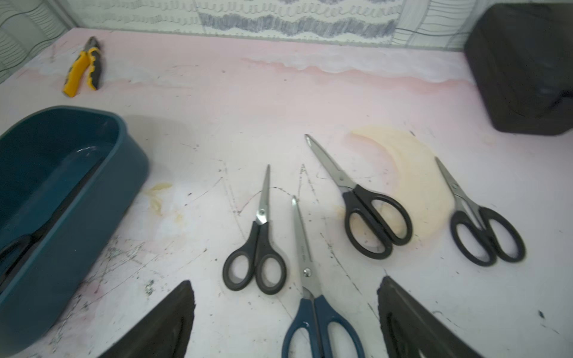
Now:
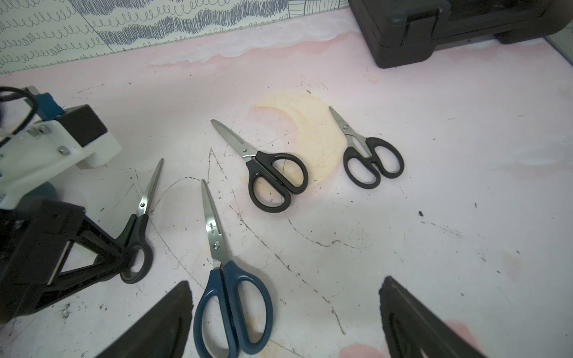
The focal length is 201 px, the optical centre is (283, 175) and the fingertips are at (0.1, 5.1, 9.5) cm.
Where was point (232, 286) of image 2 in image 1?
[324, 325]
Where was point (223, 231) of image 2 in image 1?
[313, 260]
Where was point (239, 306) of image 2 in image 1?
[330, 348]
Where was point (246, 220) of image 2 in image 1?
[337, 255]
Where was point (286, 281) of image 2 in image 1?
[378, 337]
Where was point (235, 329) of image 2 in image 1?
out of view
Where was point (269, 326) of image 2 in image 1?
out of view
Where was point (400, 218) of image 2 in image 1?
[515, 312]
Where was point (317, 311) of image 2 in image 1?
out of view
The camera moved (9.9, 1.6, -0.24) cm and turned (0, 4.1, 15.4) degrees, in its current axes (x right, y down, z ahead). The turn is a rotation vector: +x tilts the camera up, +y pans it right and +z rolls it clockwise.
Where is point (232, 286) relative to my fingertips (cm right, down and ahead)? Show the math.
In image 1: (324, 325)
Lens distortion: small
Without the rotation = (324, 325) rotated by (0, -4.1, -15.4) degrees = (347, 308)
Disparity in x = 347 - 232 = 115 px
Pixels from centre = 347 - 283 = 64 px
Depth = (focal length * move right - pixels from centre * move ahead) / disparity = (201 * 9.9 - 64 * (-0.24)) / 115 = (1989.9 - (-15.36)) / 115 = 2005.26 / 115 = 17.4 cm
Right of the camera: about -4.4 cm
Down from the camera: about 9.0 cm
Offset = (right, down, depth) - fingertips = (-4.4, 9.0, 17.4) - (0.1, 5.1, 9.5) = (-4.5, 3.9, 7.9) cm
Would the fingertips close on that exact spot? no
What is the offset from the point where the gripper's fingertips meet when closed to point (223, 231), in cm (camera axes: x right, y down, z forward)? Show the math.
In image 1: (313, 260)
Lens distortion: small
Without the rotation = (313, 260) rotated by (0, -4.1, -15.4) degrees = (320, 250)
Disparity in x = 320 - 223 = 97 px
Pixels from centre = 320 - 283 = 37 px
Depth = (focal length * move right - pixels from centre * move ahead) / disparity = (201 * 9.9 - 37 * (-0.24)) / 97 = (1989.9 - (-8.88)) / 97 = 1998.78 / 97 = 20.6 cm
Right of the camera: about -6.2 cm
Down from the camera: about 5.4 cm
Offset = (right, down, depth) - fingertips = (-6.2, 5.4, 20.6) - (0.1, 5.1, 9.5) = (-6.3, 0.3, 11.1) cm
Would the fingertips close on that exact spot? no
